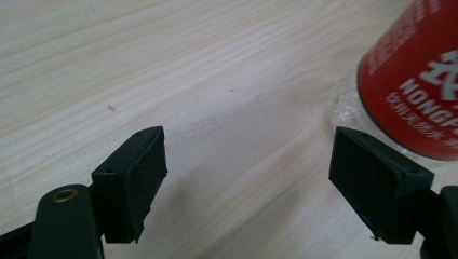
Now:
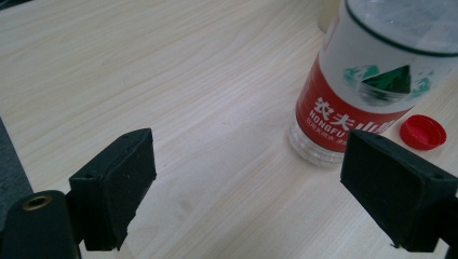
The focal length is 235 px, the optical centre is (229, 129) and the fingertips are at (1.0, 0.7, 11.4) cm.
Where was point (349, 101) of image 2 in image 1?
out of view
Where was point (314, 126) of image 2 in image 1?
[405, 110]
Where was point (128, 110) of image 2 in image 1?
[87, 57]
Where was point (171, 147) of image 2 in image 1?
[147, 119]
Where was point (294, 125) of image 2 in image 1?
[338, 104]
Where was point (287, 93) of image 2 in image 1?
[329, 55]
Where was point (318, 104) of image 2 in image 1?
[437, 65]
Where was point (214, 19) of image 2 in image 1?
out of view
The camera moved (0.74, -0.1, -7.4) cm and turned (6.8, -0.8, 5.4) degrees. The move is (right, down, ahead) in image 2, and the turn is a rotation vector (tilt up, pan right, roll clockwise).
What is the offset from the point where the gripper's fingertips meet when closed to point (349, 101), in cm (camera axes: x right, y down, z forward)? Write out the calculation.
Match in image 1: out of view, so can't triangulate
Depth by eye ≈ 12.6 cm
Right of the camera = (x - centre x) * depth / focal length = (349 - 229) * 12.6 / 235 = 6.4 cm
Down from the camera = (y - centre y) * depth / focal length = (101 - 129) * 12.6 / 235 = -1.5 cm
From the fingertips = (right, down, depth) - fingertips = (6.4, -1.5, 12.6) - (1.0, 0.7, 11.4) = (5.4, -2.2, 1.2) cm
Would closing now pinch that exact spot? no
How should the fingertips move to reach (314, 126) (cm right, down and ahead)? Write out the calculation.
Match in image 1: (405, 110)
Lens distortion: small
Corrected for the turn = (405, 110) rotated by (-6.8, 0.8, -5.4) degrees = (408, 121)
Shift in x = 408 - 314 = 94 px
Pixels from centre = 408 - 229 = 179 px
Depth = (focal length * move right - pixels from centre * move ahead) / shift = (235 * 0.74 - 179 * (-7.4)) / 94 = (173.9 - (-1324.6)) / 94 = 1498.5 / 94 = 15.9 cm
Right of the camera = (x - centre x) * depth / focal length = (314 - 229) * 15.9 / 235 = 5.8 cm
Down from the camera = (y - centre y) * depth / focal length = (126 - 129) * 15.9 / 235 = -0.2 cm
From the fingertips = (right, down, depth) - fingertips = (5.8, -0.2, 15.9) - (1.0, 0.7, 11.4) = (4.8, -0.9, 4.5) cm
Would closing now pinch that exact spot? no
